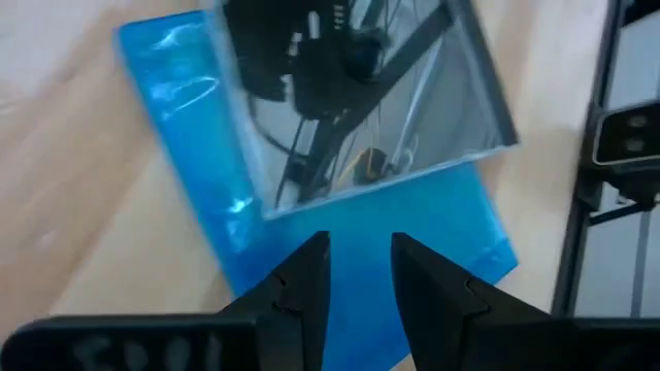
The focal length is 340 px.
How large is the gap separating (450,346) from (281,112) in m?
0.124

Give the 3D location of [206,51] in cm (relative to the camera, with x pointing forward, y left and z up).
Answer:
(15.0, 5.7, 6.2)

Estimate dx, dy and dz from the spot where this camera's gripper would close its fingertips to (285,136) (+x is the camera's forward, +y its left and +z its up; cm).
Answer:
(4.9, 3.3, 4.4)

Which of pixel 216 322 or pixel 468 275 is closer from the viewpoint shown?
pixel 216 322

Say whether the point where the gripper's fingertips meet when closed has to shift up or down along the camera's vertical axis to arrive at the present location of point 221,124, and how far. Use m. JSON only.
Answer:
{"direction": "up", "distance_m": 0.048}

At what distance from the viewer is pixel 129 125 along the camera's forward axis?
0.479ft

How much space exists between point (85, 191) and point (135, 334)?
0.427ft

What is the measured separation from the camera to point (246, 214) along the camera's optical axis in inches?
5.89

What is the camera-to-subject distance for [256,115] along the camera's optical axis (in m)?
0.154

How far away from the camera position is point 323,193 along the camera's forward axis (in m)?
0.163

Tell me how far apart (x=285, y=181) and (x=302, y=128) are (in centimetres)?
2.8

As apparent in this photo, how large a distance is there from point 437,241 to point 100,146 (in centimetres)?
17.3

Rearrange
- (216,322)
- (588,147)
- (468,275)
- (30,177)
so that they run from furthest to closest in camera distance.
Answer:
(588,147) → (30,177) → (468,275) → (216,322)

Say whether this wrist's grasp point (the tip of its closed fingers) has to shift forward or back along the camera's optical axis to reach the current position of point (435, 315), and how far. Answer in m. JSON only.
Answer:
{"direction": "back", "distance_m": 0.038}

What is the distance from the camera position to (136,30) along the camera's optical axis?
0.140 metres

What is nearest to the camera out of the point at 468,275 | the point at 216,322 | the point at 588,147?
the point at 216,322

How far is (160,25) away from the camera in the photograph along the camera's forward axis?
14.4 cm

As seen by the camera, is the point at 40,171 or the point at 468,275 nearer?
the point at 468,275

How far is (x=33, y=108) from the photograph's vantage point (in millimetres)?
131

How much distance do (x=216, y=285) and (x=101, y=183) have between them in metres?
0.065

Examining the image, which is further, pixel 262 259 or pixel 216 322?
pixel 262 259

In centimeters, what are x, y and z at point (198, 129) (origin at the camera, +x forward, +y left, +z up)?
(14.5, 5.9, 2.6)

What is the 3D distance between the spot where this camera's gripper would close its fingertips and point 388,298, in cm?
7.7

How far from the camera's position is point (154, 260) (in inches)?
5.66

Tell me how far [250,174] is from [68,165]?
72 mm

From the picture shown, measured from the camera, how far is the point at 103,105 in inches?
5.61

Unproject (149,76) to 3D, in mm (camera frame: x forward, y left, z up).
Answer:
(140, 78, 47)
